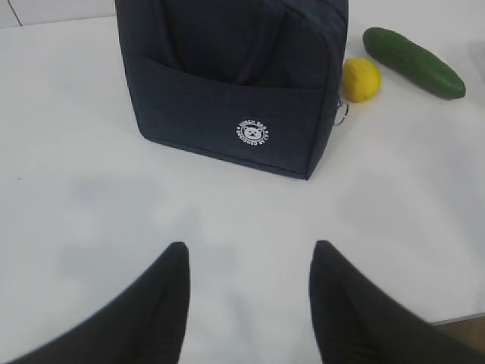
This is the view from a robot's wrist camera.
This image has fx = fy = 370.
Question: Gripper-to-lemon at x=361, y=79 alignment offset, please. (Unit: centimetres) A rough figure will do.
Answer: right: 15 cm and up: 1 cm

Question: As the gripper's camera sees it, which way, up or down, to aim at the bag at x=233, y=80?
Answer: up

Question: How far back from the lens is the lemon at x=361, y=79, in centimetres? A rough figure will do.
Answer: 49 cm

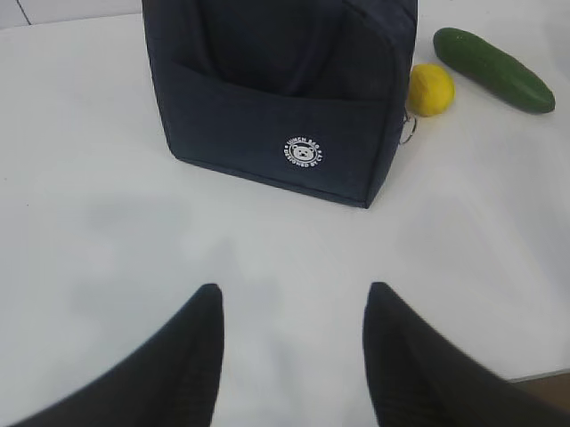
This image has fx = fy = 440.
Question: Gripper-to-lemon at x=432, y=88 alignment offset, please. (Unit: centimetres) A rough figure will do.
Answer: right: 16 cm and up: 1 cm

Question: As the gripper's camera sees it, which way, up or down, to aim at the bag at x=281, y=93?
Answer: up

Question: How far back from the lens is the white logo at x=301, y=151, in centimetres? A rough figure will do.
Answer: 39 cm

